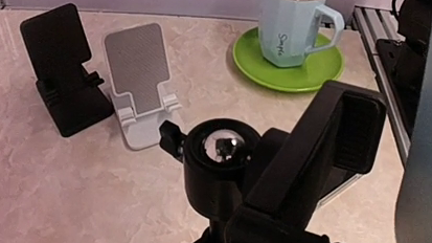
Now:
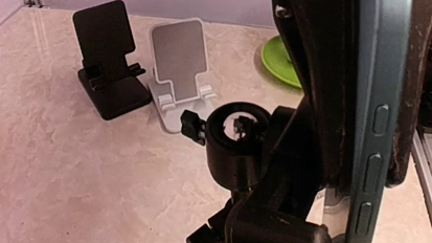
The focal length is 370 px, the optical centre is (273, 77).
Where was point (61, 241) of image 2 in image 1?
out of view
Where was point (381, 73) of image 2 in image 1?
moved
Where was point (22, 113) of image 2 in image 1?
out of view
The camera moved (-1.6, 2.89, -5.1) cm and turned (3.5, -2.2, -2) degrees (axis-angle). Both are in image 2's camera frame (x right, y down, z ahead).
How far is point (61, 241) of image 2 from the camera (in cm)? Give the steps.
In image 1: out of view, so can't triangulate
Depth ≈ 28.3 cm
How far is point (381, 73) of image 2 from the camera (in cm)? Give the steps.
In image 1: it moved, so can't triangulate
Depth ≈ 7.2 cm
